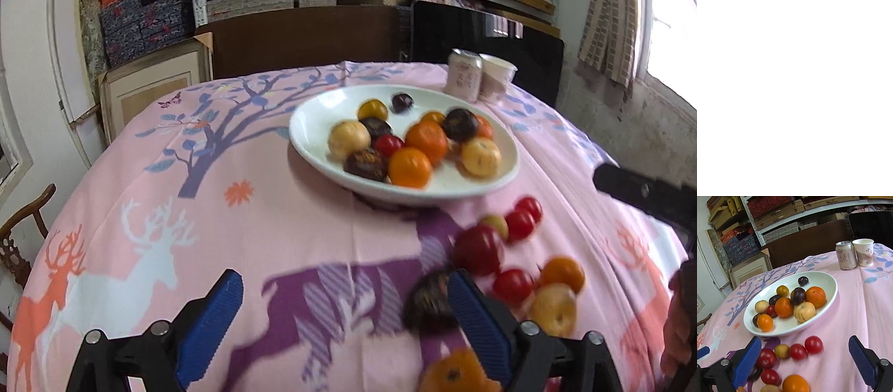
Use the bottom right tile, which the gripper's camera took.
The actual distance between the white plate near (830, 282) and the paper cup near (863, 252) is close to 6.2 inches.
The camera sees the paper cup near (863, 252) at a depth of 12.6 inches.
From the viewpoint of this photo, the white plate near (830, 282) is 11.9 inches away.
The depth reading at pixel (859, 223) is 31.7 inches.
